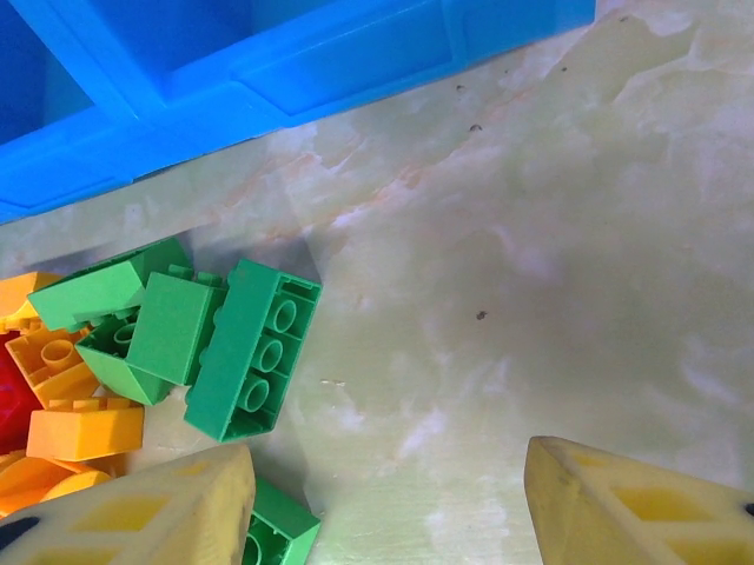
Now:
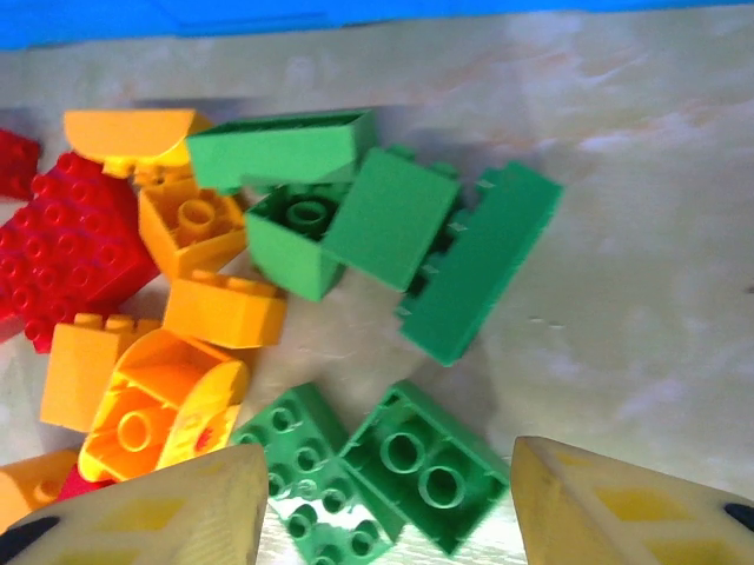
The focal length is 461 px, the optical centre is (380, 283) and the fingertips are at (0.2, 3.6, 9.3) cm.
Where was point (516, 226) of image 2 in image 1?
[251, 311]
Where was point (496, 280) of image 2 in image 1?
[243, 360]
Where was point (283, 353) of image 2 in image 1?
[146, 454]
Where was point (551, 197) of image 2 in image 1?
[273, 280]
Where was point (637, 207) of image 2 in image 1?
[382, 265]
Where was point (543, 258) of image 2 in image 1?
[321, 325]
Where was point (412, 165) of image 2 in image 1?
[178, 280]
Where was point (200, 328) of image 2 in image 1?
[53, 449]
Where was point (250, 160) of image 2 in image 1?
[75, 302]
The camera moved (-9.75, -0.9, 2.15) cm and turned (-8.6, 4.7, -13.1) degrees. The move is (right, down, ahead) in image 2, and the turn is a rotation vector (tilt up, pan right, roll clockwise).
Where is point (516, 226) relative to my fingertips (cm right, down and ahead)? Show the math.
Same point in image 1: (251, 311)
Lens distortion: small
Corrected for the turn = (251, 311) rotated by (8.6, -4.7, 13.1) degrees = (213, 207)
Disparity in x = 213 - 516 = -303 px
Pixels from centre = 213 - 380 = -167 px
Depth = (focal length × move right - pixels from centre × move ahead) / disparity = (461 × (-9.75) - (-167) × 2.15) / (-303) = (-4494.75 - (-359.05)) / (-303) = -4135.7 / (-303) = 13.6 cm
Right of the camera = (x - centre x) × depth / focal length = (516 - 380) × 13.6 / 461 = 4.0 cm
Down from the camera = (y - centre y) × depth / focal length = (226 - 283) × 13.6 / 461 = -1.7 cm
From the fingertips = (right, down, depth) - fingertips = (4.0, -1.7, 13.6) - (0.2, 3.6, 9.3) = (3.8, -5.3, 4.3) cm
Would the fingertips close on that exact spot? no
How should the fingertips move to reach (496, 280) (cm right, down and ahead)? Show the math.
Same point in image 1: (243, 360)
Lens distortion: small
Corrected for the turn = (243, 360) rotated by (8.6, -4.7, 13.1) degrees = (196, 254)
Disparity in x = 196 - 496 = -300 px
Pixels from centre = 196 - 380 = -184 px
Depth = (focal length × move right - pixels from centre × move ahead) / disparity = (461 × (-9.75) - (-184) × 2.15) / (-300) = (-4494.75 - (-395.6)) / (-300) = -4099.15 / (-300) = 13.7 cm
Right of the camera = (x - centre x) × depth / focal length = (496 - 380) × 13.7 / 461 = 3.4 cm
Down from the camera = (y - centre y) × depth / focal length = (280 - 283) × 13.7 / 461 = -0.1 cm
From the fingertips = (right, down, depth) - fingertips = (3.4, -0.1, 13.7) - (0.2, 3.6, 9.3) = (3.2, -3.7, 4.4) cm
Would the fingertips close on that exact spot? no
